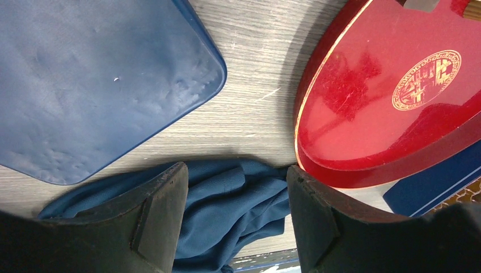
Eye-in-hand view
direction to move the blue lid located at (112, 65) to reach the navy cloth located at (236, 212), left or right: right
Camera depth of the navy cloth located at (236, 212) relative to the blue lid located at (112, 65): farther.
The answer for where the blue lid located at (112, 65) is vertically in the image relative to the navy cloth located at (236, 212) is up.
